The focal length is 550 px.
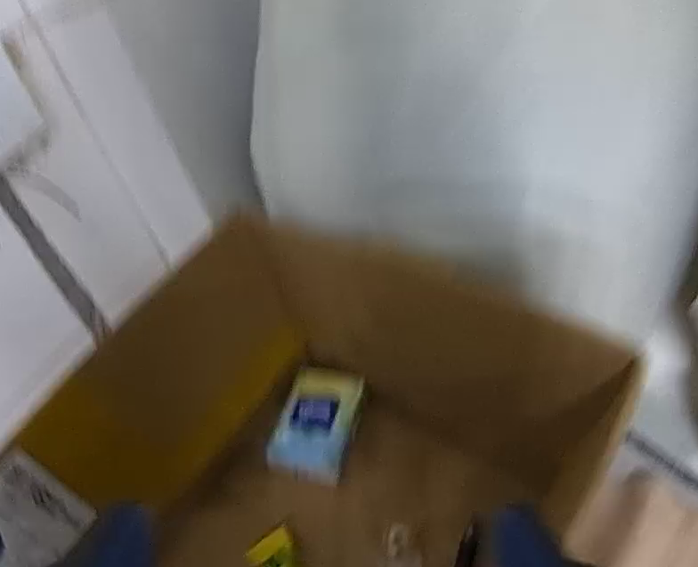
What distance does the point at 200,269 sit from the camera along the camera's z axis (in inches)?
12.03

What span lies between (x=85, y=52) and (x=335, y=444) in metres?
0.329

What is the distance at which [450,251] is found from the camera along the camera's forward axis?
0.936ft

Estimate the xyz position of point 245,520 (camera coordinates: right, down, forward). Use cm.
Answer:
(-7.2, 16.3, 35.1)

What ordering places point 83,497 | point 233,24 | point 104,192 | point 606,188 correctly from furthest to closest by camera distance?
point 104,192
point 233,24
point 83,497
point 606,188

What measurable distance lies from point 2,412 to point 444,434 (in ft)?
1.156

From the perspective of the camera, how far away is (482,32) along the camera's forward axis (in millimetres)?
175

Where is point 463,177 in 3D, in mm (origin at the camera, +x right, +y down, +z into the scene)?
(51, -48, 239)

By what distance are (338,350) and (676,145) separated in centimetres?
25.2

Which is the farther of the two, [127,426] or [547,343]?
[127,426]

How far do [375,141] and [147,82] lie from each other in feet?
0.723

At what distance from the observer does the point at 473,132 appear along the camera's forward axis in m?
0.215

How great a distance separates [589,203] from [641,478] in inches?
8.42

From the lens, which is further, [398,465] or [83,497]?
[398,465]

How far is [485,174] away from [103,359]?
0.698 ft

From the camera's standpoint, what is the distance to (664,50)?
0.148 meters

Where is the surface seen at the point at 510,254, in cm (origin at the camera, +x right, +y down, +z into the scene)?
(7.9, -1.6, 26.3)

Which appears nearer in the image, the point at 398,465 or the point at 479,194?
the point at 479,194

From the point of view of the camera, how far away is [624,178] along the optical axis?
0.197 metres

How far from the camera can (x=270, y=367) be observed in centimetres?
35.8

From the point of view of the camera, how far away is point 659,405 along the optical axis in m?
0.343

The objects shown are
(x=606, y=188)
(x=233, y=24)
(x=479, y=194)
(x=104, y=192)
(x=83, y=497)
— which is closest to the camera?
(x=606, y=188)

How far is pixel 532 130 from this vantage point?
200 millimetres
